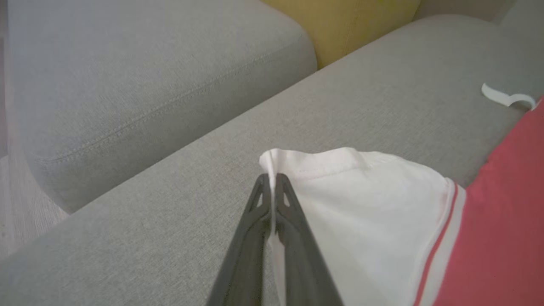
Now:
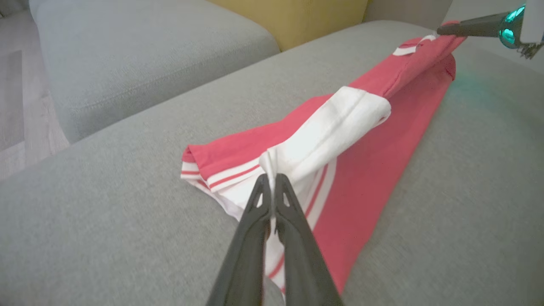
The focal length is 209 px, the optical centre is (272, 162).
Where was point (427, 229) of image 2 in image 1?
out of view
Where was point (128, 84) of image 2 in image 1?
[117, 120]
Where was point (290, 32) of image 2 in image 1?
[330, 28]
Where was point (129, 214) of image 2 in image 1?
out of view
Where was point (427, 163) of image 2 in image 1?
out of view
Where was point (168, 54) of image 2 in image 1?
[172, 69]
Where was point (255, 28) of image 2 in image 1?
[286, 23]
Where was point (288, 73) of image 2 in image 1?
[365, 121]
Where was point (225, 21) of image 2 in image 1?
[245, 12]
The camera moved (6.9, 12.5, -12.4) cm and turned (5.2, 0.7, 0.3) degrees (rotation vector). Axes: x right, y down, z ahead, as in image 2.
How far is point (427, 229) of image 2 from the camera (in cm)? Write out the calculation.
Match in image 1: out of view, so can't triangulate
Depth ≈ 18.7 cm
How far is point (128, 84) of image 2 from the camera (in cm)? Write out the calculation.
Match in image 1: (117, 120)
Lens distortion: small
Without the rotation = (117, 120) rotated by (-5.2, -0.7, -0.3) degrees = (115, 140)
Parallax in y = 140 − 84 = 56 px
Pixels from centre = 140 − 162 = -22 px
Depth = (focal length × move down − pixels from centre × move ahead) / parallax = (209 × 12.5 − (-22) × (-12.4)) / 56 = (2612.5 − 272.8) / 56 = 2339.7 / 56 = 41.8 cm
